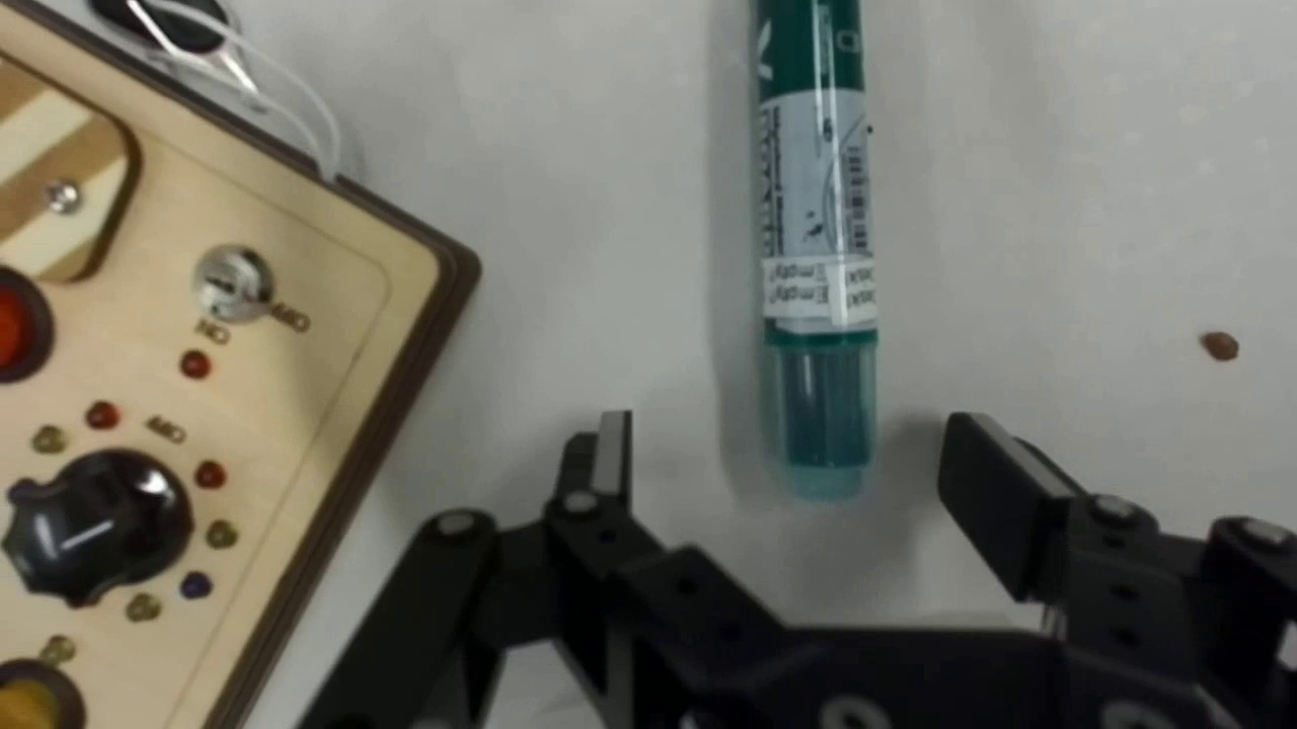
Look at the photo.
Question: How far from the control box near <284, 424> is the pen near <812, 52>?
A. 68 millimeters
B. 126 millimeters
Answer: B

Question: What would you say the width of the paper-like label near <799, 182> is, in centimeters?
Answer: 2.1 centimeters

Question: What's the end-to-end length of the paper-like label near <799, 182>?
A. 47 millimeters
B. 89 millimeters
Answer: A

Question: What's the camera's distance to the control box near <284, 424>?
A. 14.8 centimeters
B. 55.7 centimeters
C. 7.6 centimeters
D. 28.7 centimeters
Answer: A

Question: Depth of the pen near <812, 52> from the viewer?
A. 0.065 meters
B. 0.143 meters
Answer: B

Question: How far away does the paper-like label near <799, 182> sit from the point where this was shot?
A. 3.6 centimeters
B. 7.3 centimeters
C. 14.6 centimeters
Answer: C

